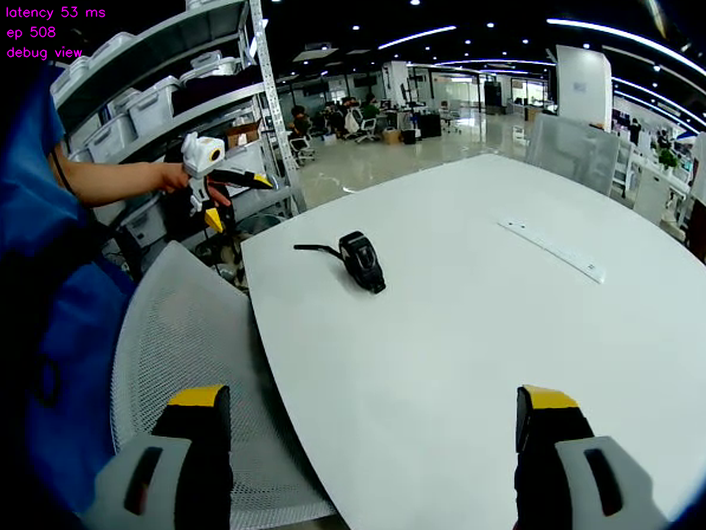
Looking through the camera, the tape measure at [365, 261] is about 418 mm away.
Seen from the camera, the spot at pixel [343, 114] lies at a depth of 5328 mm.
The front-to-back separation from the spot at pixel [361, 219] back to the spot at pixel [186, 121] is 115 mm.
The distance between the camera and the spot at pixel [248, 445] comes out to 223 mm.
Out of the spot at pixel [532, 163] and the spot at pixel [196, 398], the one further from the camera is the spot at pixel [532, 163].
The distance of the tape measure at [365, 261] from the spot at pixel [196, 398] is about 355 mm.
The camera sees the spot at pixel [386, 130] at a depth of 4569 mm.
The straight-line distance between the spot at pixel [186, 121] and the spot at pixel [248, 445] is 1164 mm.
